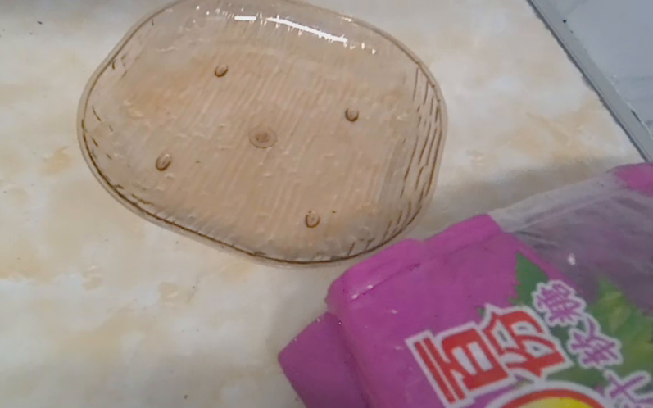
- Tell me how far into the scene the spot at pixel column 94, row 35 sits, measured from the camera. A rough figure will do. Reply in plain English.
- About 24 cm.
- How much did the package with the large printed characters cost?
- The photo doesn't show what the package cost, so I can't tell.
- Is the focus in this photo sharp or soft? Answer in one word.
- Soft
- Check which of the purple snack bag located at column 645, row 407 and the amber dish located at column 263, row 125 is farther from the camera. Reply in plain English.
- I'd go with the amber dish.
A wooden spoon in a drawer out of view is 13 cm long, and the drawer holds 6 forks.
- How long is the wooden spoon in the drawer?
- The wooden spoon is 13 cm long.
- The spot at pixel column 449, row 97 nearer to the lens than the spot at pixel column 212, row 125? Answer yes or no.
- no
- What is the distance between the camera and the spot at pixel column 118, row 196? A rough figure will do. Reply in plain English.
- Roughly 19 cm from the viewpoint.
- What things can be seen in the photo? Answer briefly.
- Clear amber dish, purple-pink package, pale mottled surface
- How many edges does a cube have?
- Twelve edges
